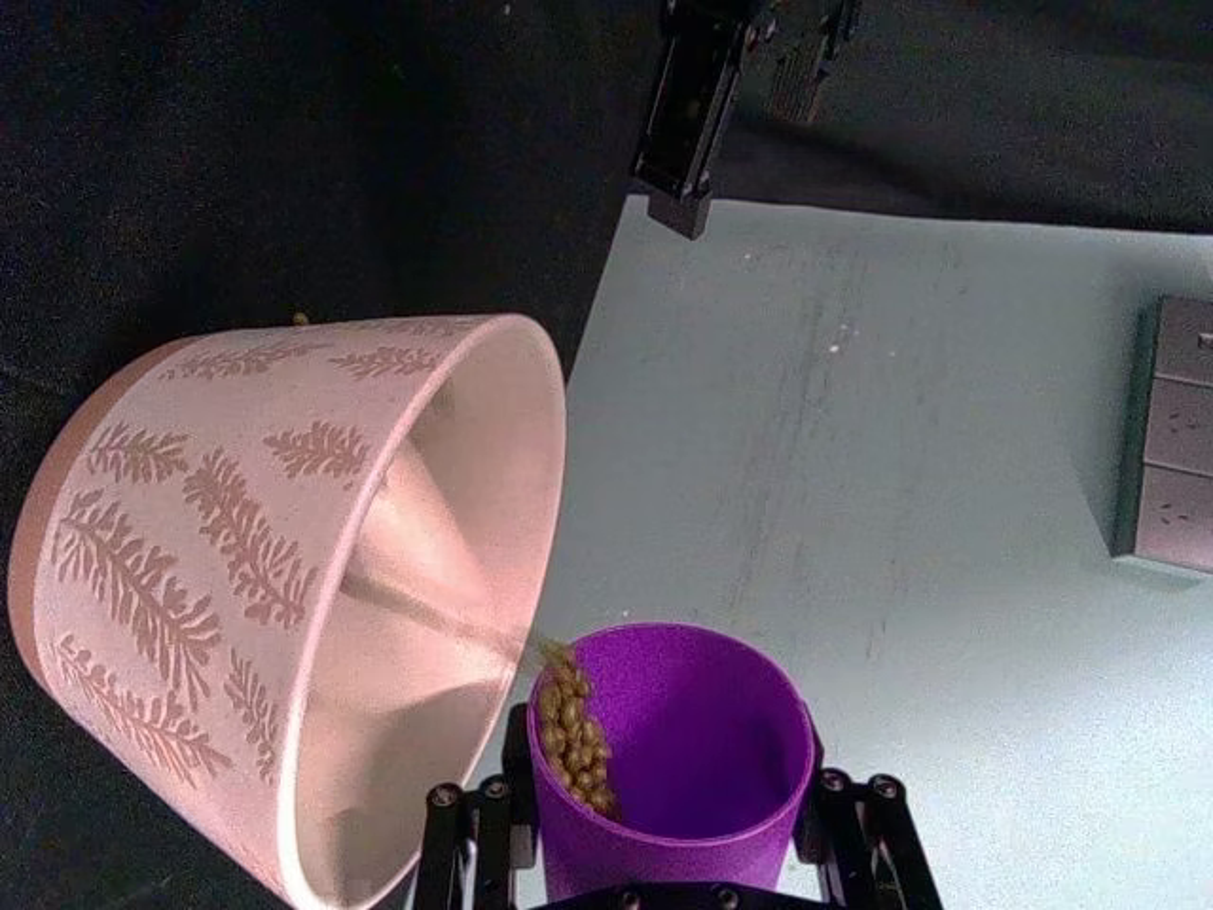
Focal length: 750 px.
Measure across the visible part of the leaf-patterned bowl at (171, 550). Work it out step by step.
Physical span ~ 10.1 cm
Edges: (192, 825), (356, 323)
Span in pixels = sqrt((356 - 192)**2 + (825 - 323)**2) = 528 px
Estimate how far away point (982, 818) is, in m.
0.67
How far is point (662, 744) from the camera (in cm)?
16.8
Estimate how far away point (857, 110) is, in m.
0.73
